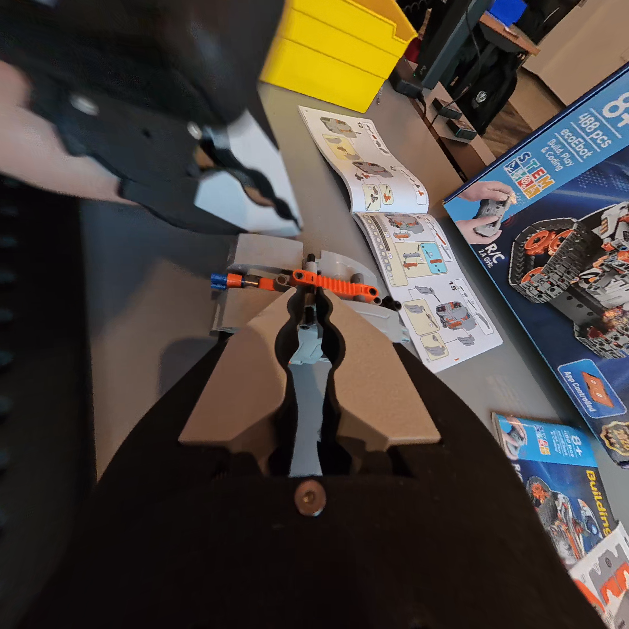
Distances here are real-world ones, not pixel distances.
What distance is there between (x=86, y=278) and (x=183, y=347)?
7.3cm

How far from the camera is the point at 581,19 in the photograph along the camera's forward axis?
393.5 cm

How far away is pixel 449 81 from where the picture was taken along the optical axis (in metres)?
1.97

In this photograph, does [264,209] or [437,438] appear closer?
[437,438]

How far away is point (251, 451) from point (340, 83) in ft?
1.50

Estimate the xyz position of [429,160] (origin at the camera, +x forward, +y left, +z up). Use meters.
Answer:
(0.427, -0.186, 0.249)

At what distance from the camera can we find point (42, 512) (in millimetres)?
107

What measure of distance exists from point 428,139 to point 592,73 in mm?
6031

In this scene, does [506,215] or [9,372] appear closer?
[9,372]

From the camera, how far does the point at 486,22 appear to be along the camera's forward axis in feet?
4.90

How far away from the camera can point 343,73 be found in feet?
1.14

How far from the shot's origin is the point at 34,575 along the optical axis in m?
0.10

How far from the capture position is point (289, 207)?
194 mm

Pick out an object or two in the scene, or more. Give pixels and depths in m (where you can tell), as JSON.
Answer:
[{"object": "big blue kit box", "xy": [561, 238], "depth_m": 0.263}, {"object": "grey table", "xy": [493, 384], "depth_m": 0.263}, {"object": "orange toothed beam", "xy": [337, 284]}, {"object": "smaller booklet", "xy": [558, 493], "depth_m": 0.230}, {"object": "open instruction booklet", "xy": [391, 221], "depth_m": 0.299}, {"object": "grey building-brick assembly", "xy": [371, 316]}]

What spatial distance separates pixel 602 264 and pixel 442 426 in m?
0.30

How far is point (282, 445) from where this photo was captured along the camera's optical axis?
0.547ft

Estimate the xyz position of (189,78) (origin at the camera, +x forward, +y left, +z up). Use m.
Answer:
(0.073, 0.035, 0.065)

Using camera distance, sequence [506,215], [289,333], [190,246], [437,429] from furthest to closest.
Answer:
[506,215] > [190,246] > [289,333] > [437,429]
